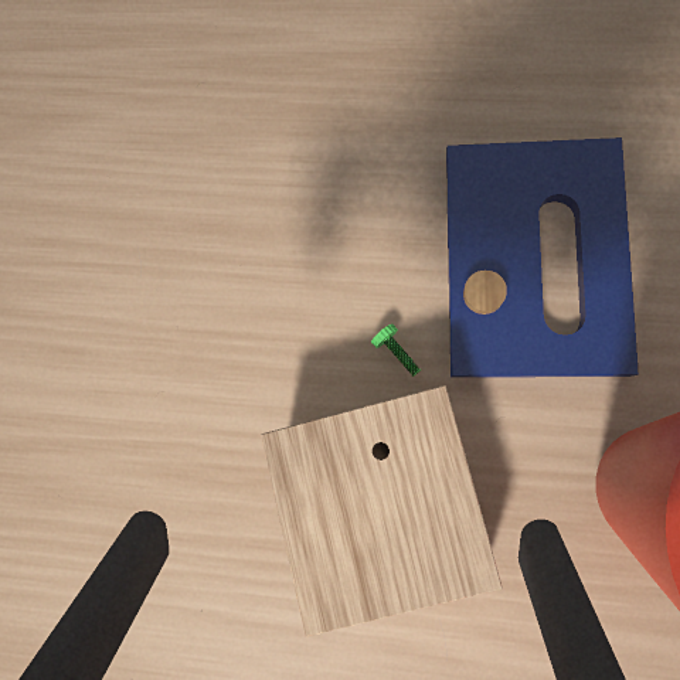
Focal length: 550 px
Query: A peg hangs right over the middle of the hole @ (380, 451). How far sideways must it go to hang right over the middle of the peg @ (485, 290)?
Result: approximately 89 mm
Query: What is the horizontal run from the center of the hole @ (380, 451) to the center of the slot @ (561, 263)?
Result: approximately 125 mm
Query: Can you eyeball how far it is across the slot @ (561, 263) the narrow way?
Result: approximately 20 mm
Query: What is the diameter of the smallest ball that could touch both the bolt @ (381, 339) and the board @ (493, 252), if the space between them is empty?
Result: approximately 15 mm
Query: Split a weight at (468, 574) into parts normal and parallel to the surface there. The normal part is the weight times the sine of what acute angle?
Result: approximately 90 deg
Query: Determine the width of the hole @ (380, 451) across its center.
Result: approximately 7 mm
